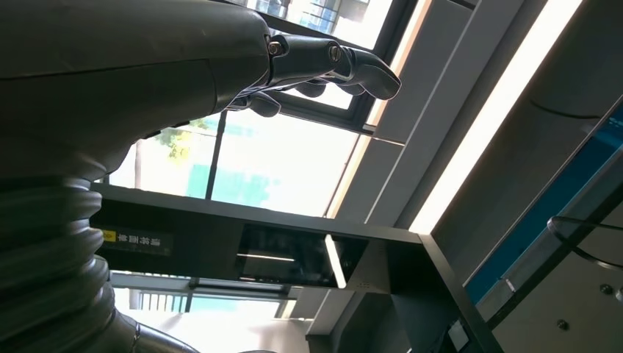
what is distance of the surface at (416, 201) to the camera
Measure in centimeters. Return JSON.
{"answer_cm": 309.0}
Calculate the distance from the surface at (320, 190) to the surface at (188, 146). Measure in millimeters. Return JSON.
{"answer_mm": 1434}
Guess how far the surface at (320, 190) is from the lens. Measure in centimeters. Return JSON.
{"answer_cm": 350.0}
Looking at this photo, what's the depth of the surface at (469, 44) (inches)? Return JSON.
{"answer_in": 98.3}
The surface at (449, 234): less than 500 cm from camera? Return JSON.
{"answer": true}
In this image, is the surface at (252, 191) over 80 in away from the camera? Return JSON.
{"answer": true}
